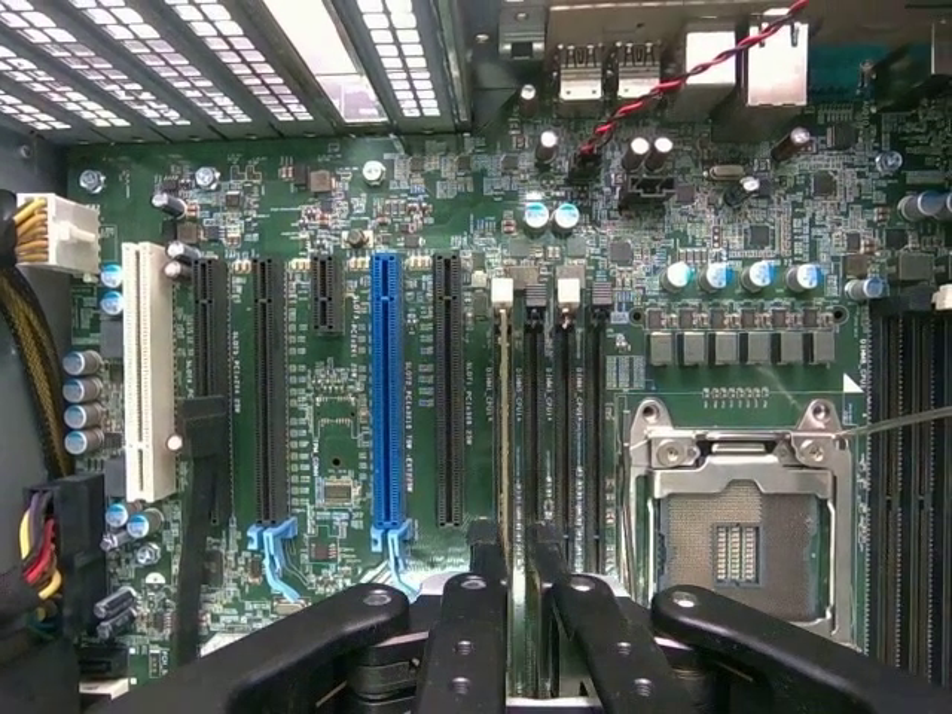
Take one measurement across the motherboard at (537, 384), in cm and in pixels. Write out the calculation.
Actual span ~ 26.6 cm
Edge pixels: (101, 406), (869, 369)
Span in the image = sqrt((869 - 101)**2 + (406 - 369)**2) = 769 px
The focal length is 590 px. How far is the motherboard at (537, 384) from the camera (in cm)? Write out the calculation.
Distance = focal length * actual span / span in the image = 590 * 26.6 / 769 = 20.4 cm
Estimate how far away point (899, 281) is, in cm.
18.9
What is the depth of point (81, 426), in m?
0.201
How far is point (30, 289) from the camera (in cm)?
18.8
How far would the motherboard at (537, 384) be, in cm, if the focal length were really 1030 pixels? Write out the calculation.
Distance = focal length * actual span / span in the image = 1030 * 26.6 / 769 = 35.6 cm
